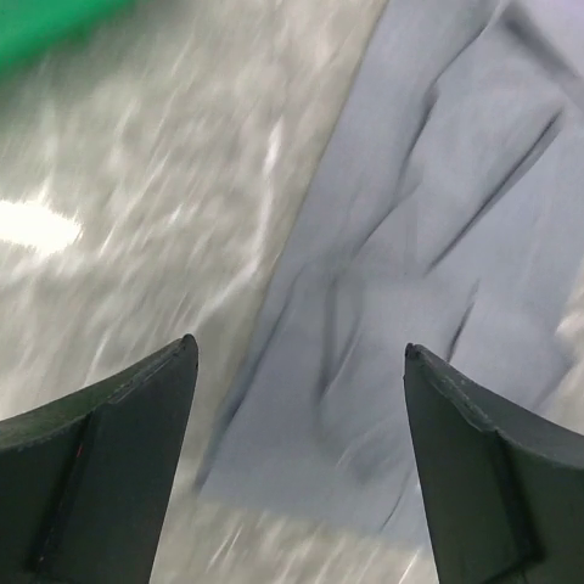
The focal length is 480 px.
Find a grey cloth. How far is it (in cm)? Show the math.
Location: (443, 230)
Endpoints: (342, 526), (536, 24)
Span in the image = sqrt((536 - 342)**2 + (526 - 24)**2) = 538 px
True span ~ 43.3 cm
Depth = focal length * true span / span in the image = 480 * 43.3 / 538 = 38.6 cm
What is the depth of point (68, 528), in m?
0.07
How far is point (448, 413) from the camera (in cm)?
10.0
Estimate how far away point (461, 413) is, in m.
0.09
